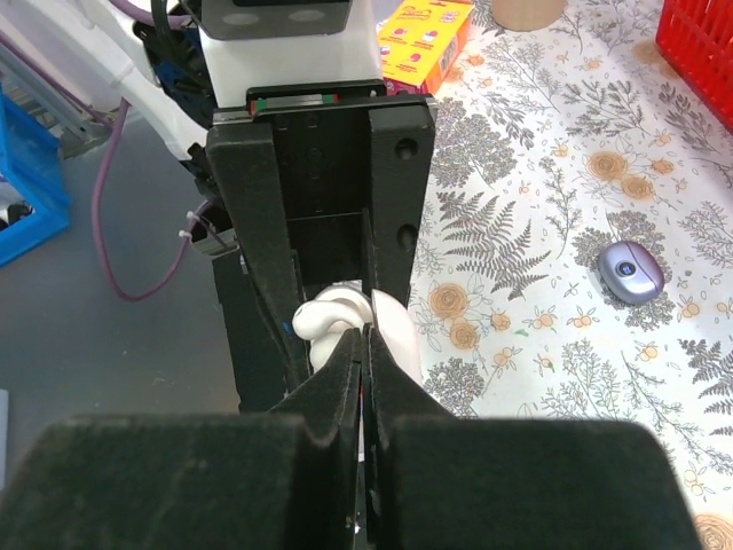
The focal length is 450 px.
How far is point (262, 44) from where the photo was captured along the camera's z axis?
0.475 feet

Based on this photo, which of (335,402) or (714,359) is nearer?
(335,402)

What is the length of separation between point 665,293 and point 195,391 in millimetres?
495

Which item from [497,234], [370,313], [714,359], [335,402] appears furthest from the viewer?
[497,234]

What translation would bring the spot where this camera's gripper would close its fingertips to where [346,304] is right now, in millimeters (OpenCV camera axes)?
(-6, -10, 15)

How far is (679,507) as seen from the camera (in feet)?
0.098

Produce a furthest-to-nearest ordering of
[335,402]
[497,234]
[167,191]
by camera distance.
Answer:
[167,191] → [497,234] → [335,402]

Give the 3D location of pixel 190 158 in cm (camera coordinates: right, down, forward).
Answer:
(-17.0, -11.7, 43.2)

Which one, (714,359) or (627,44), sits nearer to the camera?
(714,359)

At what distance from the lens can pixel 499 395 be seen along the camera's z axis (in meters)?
0.425

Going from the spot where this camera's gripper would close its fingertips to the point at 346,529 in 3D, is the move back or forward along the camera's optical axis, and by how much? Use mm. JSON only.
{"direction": "back", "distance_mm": 79}

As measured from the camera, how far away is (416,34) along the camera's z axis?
59.0cm

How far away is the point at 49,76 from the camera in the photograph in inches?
25.26

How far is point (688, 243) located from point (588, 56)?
281mm

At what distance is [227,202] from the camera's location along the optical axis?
0.151 m

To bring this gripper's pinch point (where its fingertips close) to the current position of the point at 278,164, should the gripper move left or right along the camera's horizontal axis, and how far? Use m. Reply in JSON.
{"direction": "left", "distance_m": 0.030}

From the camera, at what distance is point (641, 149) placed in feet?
1.635

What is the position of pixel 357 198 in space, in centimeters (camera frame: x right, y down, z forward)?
(-0.4, -3.3, 18.1)

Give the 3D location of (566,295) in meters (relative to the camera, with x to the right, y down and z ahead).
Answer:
(0.200, 0.015, 0.450)

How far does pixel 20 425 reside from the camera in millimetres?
528

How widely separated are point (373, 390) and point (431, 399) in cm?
1.2

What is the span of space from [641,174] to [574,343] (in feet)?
0.689

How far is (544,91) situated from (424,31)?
0.175 metres

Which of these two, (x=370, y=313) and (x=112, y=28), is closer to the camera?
(x=370, y=313)

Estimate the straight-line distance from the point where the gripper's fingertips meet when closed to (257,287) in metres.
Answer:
0.046

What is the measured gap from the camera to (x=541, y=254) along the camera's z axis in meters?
0.473

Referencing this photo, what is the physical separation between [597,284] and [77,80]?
29.99 inches
